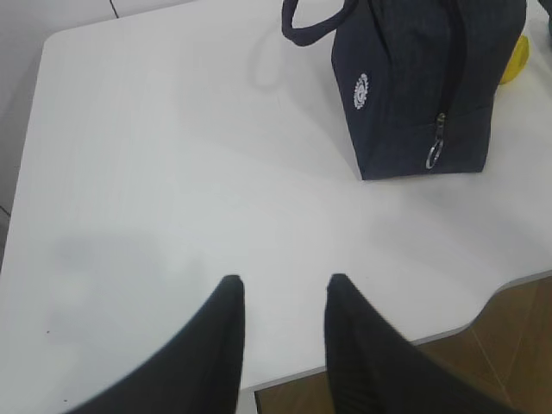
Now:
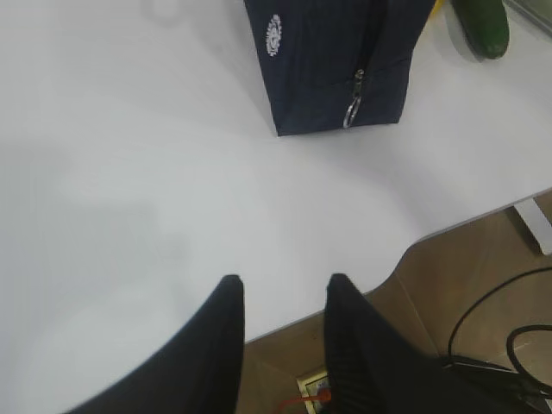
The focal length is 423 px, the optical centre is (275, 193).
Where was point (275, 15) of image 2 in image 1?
[363, 74]
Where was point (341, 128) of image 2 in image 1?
[424, 171]
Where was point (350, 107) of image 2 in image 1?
[432, 148]
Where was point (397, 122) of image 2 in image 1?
[481, 171]
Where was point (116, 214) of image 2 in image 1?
[212, 240]
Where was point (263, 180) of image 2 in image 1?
[346, 218]
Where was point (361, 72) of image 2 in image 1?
[443, 115]
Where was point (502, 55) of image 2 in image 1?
out of view
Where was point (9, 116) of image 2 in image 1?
[136, 159]
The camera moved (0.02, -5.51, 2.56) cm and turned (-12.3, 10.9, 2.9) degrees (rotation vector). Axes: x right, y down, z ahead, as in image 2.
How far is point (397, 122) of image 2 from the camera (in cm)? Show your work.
Match in image 1: (481, 171)
Lens distortion: small
Without the rotation = (481, 171) rotated by (12.3, -10.9, -2.9) degrees = (391, 74)
Disparity in y = 74 - 122 = -48 px
Pixels from centre = 74 - 193 = -119 px
Depth = (focal length * move down - pixels from centre * move ahead) / disparity = (423 * (-5.51) - (-119) * 2.56) / (-48) = (-2330.73 - (-304.64)) / (-48) = -2026.09 / (-48) = 42.2 cm
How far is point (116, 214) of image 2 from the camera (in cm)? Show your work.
Match in image 1: (212, 240)
Lens distortion: small
Without the rotation = (212, 240) rotated by (12.3, -10.9, -2.9) degrees = (126, 154)
Disparity in y = 154 - 214 = -60 px
Pixels from centre = 154 - 193 = -39 px
Depth = (focal length * move down - pixels from centre * move ahead) / disparity = (423 * (-5.51) - (-39) * 2.56) / (-60) = (-2330.73 - (-99.84)) / (-60) = -2230.89 / (-60) = 37.2 cm
